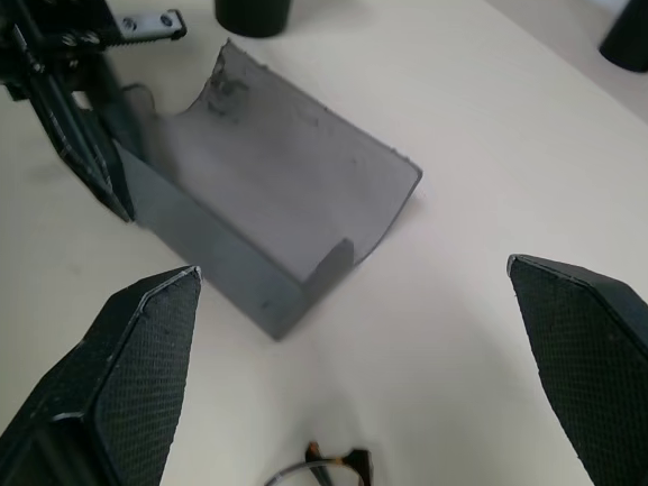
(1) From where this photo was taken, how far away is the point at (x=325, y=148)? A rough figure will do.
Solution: 25 centimetres.
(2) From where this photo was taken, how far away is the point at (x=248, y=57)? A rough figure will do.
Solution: 25 centimetres.
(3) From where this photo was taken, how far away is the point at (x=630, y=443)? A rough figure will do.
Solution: 6 centimetres.
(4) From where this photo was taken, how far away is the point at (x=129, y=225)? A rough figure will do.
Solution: 21 centimetres.
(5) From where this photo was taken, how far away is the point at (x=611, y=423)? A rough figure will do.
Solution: 7 centimetres.
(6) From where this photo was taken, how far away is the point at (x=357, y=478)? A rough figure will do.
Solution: 17 centimetres.
